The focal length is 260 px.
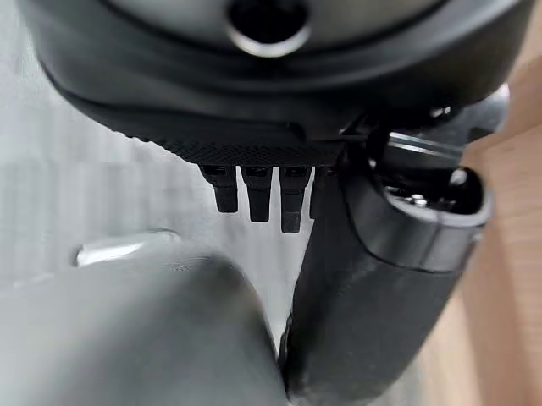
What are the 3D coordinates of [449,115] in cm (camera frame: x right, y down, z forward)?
(3.5, -2.0, 5.4)

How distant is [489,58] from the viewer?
4.5cm

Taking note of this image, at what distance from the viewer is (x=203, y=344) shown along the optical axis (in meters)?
0.082

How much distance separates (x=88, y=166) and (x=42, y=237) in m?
0.172

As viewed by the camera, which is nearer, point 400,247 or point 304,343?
point 400,247

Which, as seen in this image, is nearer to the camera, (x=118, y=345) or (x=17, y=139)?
(x=118, y=345)

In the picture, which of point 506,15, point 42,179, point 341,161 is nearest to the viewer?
point 506,15

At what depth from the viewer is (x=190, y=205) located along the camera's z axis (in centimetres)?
60.2

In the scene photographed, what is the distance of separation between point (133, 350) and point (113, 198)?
1.977 ft

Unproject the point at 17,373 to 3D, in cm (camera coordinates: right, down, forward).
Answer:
(-7.4, 4.5, 7.0)

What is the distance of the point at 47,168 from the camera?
1.817ft

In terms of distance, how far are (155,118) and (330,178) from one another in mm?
44

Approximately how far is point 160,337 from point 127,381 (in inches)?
0.51

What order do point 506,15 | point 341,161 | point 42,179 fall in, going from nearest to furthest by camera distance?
1. point 506,15
2. point 341,161
3. point 42,179

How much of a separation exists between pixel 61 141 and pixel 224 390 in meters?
0.717

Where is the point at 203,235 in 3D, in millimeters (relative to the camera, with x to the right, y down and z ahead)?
(-183, 54, 596)

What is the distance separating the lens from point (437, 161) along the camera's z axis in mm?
55

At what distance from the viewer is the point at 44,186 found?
21.49 inches

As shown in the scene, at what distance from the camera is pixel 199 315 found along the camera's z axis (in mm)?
93

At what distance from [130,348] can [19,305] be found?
0.152ft

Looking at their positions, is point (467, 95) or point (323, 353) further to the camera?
point (323, 353)

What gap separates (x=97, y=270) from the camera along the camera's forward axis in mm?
105

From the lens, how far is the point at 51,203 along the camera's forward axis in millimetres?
543
